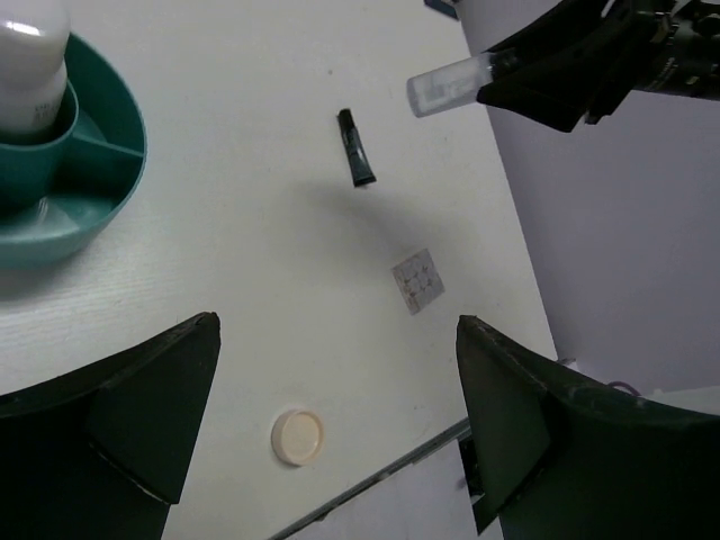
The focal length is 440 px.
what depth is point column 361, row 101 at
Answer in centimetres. approximately 59 cm
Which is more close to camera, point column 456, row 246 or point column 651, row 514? point column 651, row 514
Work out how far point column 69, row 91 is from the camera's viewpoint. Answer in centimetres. approximately 24 cm
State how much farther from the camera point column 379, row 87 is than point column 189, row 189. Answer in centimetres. approximately 22 cm
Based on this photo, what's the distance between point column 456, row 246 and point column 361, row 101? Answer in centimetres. approximately 25 cm
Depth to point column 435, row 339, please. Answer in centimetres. approximately 58 cm
